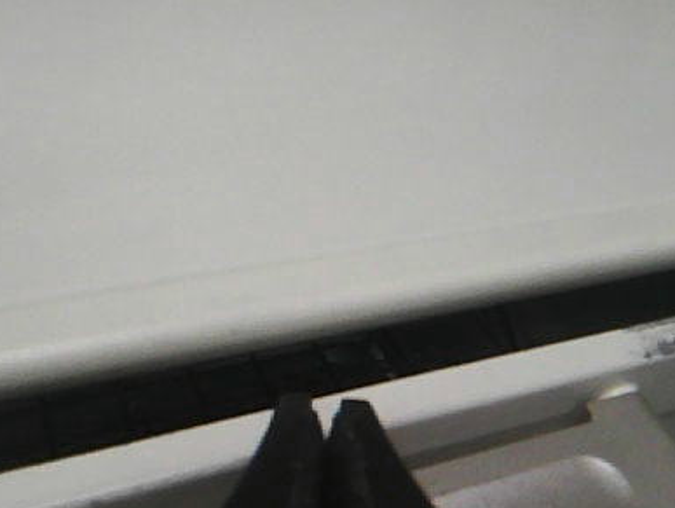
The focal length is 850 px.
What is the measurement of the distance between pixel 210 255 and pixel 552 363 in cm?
8.1

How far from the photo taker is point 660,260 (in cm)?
22.4

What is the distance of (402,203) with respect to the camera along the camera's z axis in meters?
0.224

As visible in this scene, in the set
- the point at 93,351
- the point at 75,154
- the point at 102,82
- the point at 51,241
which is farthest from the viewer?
the point at 102,82

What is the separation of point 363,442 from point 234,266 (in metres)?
0.106

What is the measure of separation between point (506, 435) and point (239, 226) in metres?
0.079

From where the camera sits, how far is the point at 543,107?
27.1cm

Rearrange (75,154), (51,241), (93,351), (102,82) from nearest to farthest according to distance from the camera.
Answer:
1. (93,351)
2. (51,241)
3. (75,154)
4. (102,82)

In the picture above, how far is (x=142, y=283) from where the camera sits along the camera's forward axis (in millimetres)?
188

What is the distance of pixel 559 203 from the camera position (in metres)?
0.231

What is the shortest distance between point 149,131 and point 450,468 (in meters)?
0.123

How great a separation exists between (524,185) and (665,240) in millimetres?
39

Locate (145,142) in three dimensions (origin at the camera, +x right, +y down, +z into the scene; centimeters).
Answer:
(-5.2, -3.0, 23.2)

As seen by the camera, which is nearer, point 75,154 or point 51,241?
point 51,241

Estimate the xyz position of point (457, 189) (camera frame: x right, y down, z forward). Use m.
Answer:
(0.033, -0.018, 0.233)

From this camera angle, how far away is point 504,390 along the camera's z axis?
184 millimetres

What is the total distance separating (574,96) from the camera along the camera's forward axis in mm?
278

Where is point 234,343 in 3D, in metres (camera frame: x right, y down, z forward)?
(-0.022, 0.019, 0.185)

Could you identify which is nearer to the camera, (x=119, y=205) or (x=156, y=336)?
(x=156, y=336)

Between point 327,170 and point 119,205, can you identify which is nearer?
point 119,205

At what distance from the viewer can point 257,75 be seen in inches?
10.59

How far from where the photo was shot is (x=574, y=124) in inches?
10.39

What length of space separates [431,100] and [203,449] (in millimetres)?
148
